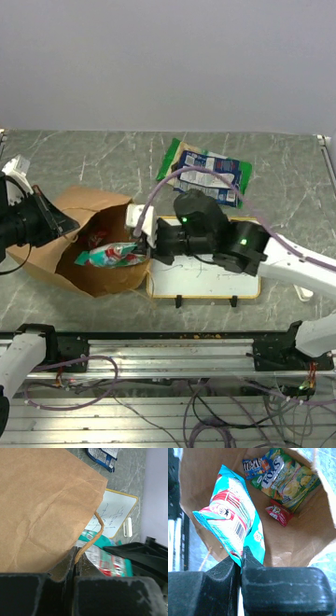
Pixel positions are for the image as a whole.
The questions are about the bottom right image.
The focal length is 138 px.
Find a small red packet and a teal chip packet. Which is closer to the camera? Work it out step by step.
Small red packet: at (280, 514), depth ≈ 43.6 cm
Teal chip packet: at (230, 518), depth ≈ 12.0 cm
Depths: 12.0 < 43.6
Closer: teal chip packet
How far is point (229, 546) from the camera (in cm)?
10.8
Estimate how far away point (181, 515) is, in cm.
38.5
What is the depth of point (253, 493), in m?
0.45
